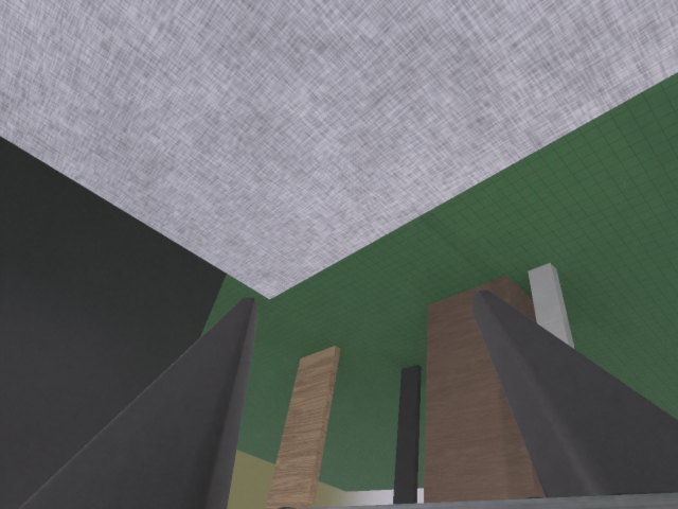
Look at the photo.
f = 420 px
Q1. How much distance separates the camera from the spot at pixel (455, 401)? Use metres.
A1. 1.65 m

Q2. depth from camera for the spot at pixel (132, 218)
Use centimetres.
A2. 81 cm

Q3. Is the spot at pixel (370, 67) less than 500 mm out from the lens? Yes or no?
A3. Yes

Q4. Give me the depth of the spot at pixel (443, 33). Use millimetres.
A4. 310 mm

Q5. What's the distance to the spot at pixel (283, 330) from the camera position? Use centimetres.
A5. 250 cm

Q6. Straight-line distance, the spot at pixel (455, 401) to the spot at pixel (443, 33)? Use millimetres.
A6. 1585 mm

